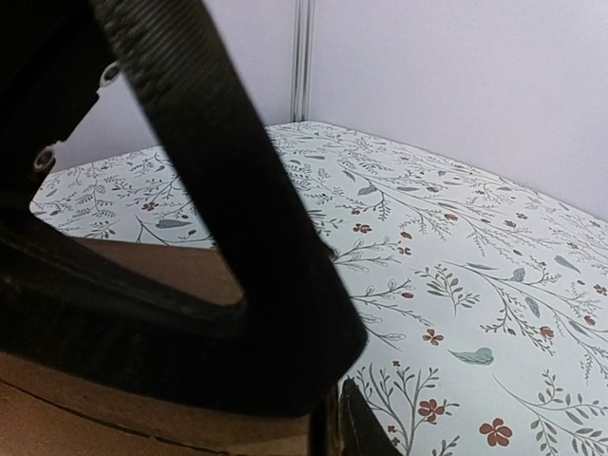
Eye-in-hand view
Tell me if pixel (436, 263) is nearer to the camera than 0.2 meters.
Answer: no
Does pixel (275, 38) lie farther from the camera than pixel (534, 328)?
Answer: yes
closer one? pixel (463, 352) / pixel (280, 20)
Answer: pixel (463, 352)
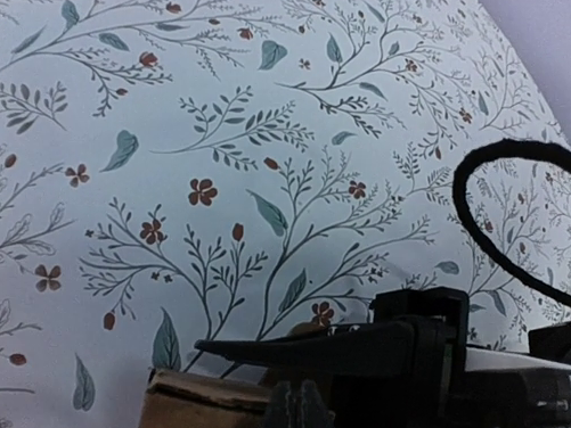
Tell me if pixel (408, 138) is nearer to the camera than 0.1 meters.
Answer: no
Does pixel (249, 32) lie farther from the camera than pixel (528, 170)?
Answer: no
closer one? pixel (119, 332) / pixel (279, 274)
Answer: pixel (119, 332)
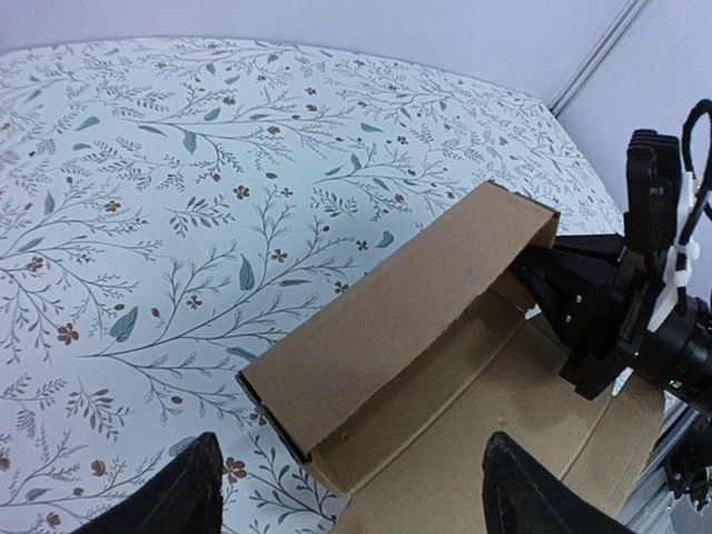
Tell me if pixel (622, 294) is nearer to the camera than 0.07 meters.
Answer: no
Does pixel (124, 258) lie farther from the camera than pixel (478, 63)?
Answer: no
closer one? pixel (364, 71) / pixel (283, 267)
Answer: pixel (283, 267)
